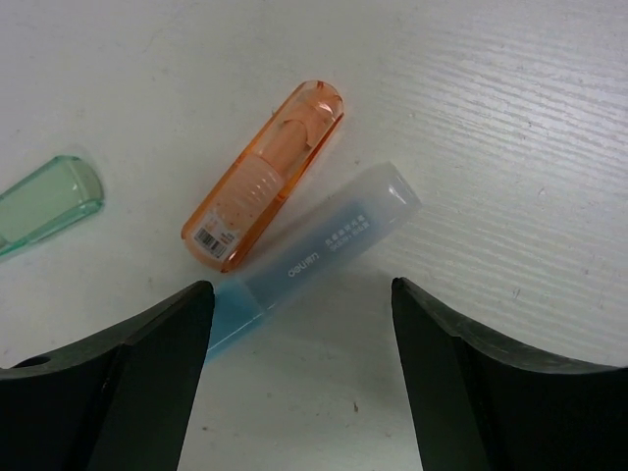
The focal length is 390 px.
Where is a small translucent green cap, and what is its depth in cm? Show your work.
Pixel: (62, 193)
Opposite edges: (28, 176), (57, 232)
Span in pixels = √((57 - 28)² + (232 - 176)²) = 63 px
Actual span ≈ 2.6 cm
Distance from the camera = focal length · actual span / span in pixels = 390 · 2.6 / 63 = 16.1 cm
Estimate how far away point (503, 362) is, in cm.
6.9
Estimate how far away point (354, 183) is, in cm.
15.2
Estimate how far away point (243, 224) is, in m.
0.152
